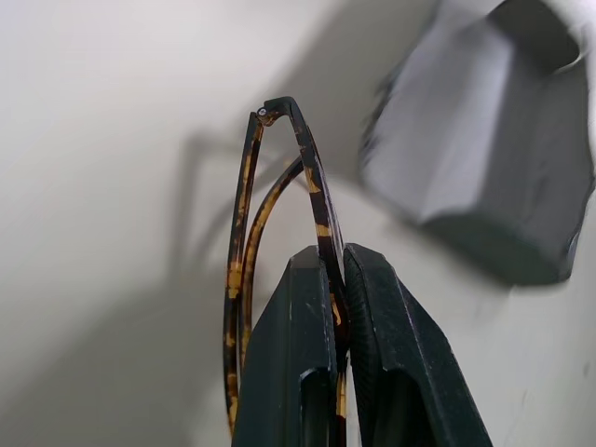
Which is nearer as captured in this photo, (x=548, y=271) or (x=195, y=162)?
(x=195, y=162)

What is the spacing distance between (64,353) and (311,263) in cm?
6.5

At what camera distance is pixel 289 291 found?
72 millimetres

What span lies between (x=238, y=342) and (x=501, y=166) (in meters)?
0.154

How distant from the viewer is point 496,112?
194mm

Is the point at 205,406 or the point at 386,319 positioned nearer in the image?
the point at 386,319

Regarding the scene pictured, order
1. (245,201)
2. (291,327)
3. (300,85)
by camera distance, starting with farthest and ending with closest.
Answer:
(300,85)
(245,201)
(291,327)

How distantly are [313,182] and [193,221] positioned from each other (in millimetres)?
41

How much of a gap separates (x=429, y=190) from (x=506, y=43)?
130 mm

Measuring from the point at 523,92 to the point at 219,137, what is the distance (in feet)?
0.605

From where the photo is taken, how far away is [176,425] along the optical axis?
9.3cm

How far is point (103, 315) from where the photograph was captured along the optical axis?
0.096m

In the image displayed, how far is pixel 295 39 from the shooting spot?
15.2cm

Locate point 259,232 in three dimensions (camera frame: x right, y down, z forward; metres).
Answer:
(-0.012, 0.002, 0.114)

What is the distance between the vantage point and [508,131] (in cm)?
19.2

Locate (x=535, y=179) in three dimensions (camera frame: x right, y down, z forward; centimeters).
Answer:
(12.2, -2.5, 18.7)

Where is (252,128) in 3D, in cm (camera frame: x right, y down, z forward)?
(-1.5, -3.2, 12.2)

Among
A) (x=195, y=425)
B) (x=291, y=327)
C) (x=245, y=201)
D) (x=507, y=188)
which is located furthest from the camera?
(x=507, y=188)

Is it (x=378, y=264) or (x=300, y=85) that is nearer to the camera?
(x=378, y=264)

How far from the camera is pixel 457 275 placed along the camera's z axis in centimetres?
14.7

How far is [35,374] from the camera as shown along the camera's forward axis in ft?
0.283

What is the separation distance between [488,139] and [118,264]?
176 millimetres

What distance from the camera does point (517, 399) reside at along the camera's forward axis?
0.453 ft
